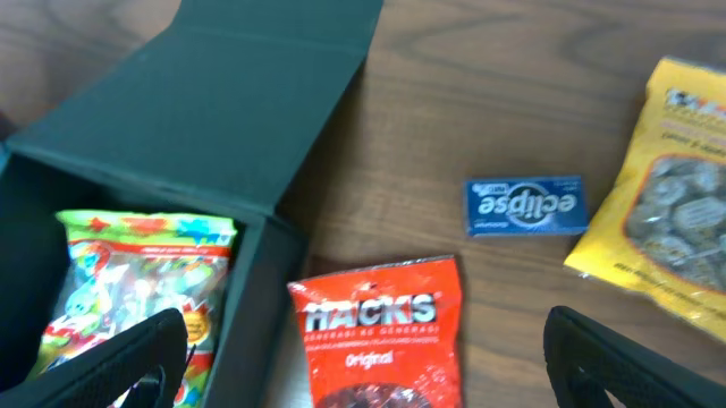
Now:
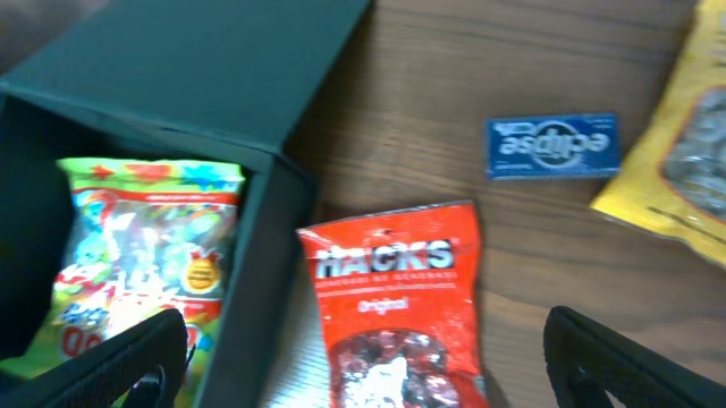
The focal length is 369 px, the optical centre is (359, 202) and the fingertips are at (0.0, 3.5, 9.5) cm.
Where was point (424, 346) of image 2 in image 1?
[409, 400]
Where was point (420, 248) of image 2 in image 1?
[404, 302]
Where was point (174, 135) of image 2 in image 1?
[172, 194]
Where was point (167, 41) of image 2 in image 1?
[169, 105]
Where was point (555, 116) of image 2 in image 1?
[527, 178]
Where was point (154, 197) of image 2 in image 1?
[149, 250]
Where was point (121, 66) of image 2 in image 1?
[126, 128]
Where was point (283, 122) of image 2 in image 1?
[277, 184]
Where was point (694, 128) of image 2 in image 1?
[652, 191]
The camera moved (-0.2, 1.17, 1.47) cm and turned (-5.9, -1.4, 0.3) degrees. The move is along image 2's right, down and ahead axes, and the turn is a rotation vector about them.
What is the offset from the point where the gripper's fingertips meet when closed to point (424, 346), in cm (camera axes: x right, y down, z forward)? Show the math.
Match in image 1: (409, 400)
Lens distortion: small
Without the rotation = (409, 400) rotated by (5.9, 1.4, -0.3) degrees = (417, 354)
Disparity in y = 354 - 346 = 8 px, too small to triangulate
Depth by eye ≈ 21.2 cm
Right of the camera = (x - centre x) × depth / focal length = (424 - 359) × 21.2 / 369 = 3.7 cm
Down from the camera = (y - centre y) × depth / focal length = (346 - 202) × 21.2 / 369 = 8.3 cm
Offset = (right, down, depth) - fingertips = (3.7, 8.3, 21.2) - (0.0, 3.5, 9.5) = (3.7, 4.8, 11.7) cm
Is that point where the fingertips would close? no
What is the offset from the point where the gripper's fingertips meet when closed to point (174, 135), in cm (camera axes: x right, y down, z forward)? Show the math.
Match in image 1: (172, 194)
Lens distortion: small
Without the rotation = (172, 194) rotated by (5.9, 1.4, -0.3) degrees = (182, 157)
Disparity in y = 157 - 135 = 22 px
Pixels from centre = 157 - 202 = -45 px
Depth = (focal length × move down - pixels from centre × move ahead) / disparity = (369 × 1.17 - (-45) × 1.47) / 22 = (431.73 - (-66.15)) / 22 = 497.88 / 22 = 22.6 cm
Right of the camera = (x - centre x) × depth / focal length = (174 - 359) × 22.6 / 369 = -11.3 cm
Down from the camera = (y - centre y) × depth / focal length = (135 - 202) × 22.6 / 369 = -4.1 cm
Offset = (right, down, depth) - fingertips = (-11.3, -4.1, 22.6) - (0.0, 3.5, 9.5) = (-11.3, -7.6, 13.1) cm
Is that point where the fingertips would close? no
